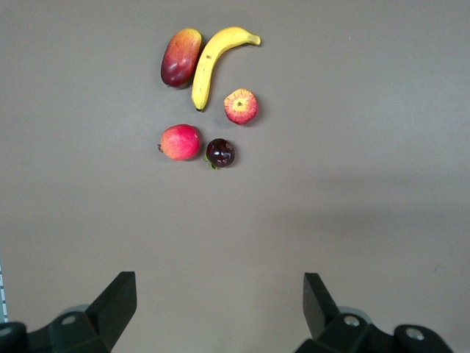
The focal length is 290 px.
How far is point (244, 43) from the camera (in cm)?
59.5
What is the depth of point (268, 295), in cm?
66.0
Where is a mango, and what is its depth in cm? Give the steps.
Pixel: (181, 53)
Edges: (173, 86), (187, 28)
Size in pixels = sqrt((187 - 173)^2 + (86 - 28)^2) = 60 px
True size: about 11.5 cm
Distance from the camera = focal length * true size / size in pixels = 290 * 11.5 / 60 = 55.6 cm
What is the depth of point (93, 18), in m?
0.614
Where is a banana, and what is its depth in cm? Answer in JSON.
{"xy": [230, 37], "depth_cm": 56.4}
